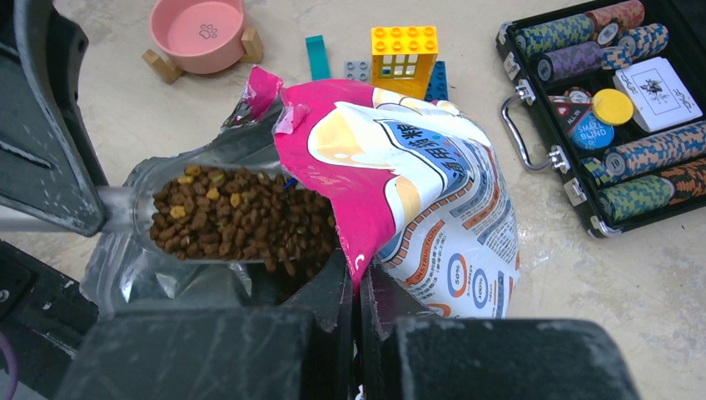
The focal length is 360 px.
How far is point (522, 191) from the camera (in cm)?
44.5
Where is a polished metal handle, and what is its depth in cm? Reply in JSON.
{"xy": [517, 140], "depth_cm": 45.5}
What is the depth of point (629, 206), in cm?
39.0
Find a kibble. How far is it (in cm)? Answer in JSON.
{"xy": [241, 221], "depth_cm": 20.3}
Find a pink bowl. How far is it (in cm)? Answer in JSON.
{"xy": [198, 29], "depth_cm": 49.6}
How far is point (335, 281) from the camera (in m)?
0.101
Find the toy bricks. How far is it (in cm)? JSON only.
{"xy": [404, 54], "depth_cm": 35.0}
